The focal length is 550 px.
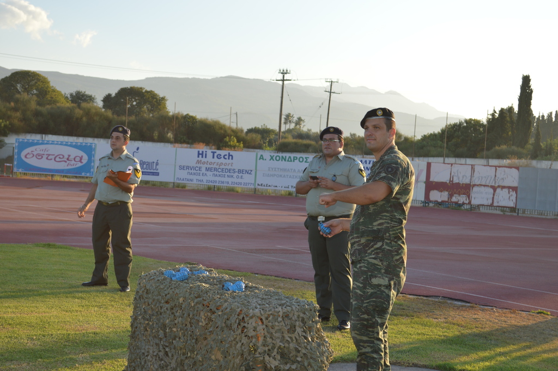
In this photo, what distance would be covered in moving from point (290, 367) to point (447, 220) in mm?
22380

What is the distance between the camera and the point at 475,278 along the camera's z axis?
412 inches

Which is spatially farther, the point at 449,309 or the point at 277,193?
the point at 277,193

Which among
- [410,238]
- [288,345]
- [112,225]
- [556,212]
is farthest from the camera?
[556,212]

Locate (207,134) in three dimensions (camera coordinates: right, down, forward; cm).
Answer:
(-825, -588, 6341)

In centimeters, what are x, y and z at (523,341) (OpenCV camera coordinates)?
(278, 177, 622)

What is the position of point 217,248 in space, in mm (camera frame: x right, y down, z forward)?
(-1395, 1414, 12336)

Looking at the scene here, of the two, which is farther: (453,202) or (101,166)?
(453,202)

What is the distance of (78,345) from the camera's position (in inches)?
201

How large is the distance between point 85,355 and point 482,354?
386 cm

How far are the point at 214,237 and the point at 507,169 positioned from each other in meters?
22.3

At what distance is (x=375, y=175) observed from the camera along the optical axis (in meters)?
3.72

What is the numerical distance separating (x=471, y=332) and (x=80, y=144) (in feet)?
108

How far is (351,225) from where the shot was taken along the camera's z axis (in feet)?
12.8

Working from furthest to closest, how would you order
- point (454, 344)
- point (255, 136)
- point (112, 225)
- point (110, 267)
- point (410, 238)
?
point (255, 136) > point (410, 238) > point (110, 267) > point (112, 225) > point (454, 344)

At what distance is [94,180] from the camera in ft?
25.4

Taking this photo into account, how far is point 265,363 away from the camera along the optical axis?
3082mm

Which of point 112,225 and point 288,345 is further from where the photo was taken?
point 112,225

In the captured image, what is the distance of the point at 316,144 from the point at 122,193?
51973 mm

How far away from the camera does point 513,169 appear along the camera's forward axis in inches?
1212

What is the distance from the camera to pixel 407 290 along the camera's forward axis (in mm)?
9016

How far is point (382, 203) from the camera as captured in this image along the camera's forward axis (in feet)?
12.2

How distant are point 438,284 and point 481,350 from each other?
405 cm
